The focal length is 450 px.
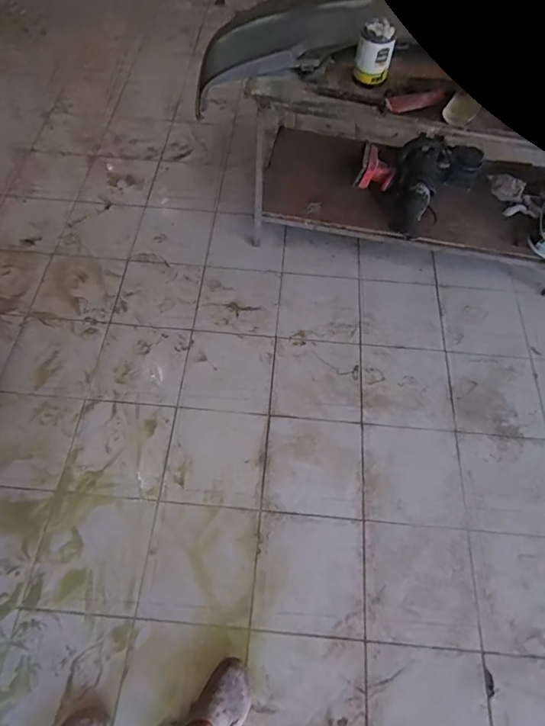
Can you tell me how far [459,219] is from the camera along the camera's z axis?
75.64 inches

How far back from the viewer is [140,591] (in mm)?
1221

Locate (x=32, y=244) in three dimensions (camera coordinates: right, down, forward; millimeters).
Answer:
(-967, -478, 1828)

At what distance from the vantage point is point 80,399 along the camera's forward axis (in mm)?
1480

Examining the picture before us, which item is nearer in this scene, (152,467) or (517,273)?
(152,467)

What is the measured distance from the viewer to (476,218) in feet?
6.340

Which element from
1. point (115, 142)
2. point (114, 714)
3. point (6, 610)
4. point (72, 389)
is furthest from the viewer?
point (115, 142)

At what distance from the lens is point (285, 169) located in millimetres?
1972

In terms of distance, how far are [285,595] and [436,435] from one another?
27.33 inches

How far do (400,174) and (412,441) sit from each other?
110.7cm

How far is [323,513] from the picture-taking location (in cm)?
132.8

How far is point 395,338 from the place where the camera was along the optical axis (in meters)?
1.701

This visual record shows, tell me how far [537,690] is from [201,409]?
1.181m

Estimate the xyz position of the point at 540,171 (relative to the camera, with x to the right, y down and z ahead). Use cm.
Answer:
(121.6, -87.0, 205.6)

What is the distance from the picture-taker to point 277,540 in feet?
4.234

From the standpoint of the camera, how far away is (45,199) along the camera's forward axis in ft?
6.438

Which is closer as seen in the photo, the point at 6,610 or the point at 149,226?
the point at 6,610

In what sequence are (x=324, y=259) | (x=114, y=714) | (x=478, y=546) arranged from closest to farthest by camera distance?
(x=114, y=714) → (x=478, y=546) → (x=324, y=259)

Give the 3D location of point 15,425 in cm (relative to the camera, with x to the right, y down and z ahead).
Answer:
(-81.0, 19.6, 143.1)

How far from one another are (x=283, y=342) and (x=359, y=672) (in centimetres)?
101.4

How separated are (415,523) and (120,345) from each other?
1.139 m

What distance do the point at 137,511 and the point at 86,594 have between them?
9.48 inches

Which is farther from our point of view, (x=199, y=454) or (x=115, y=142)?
(x=115, y=142)
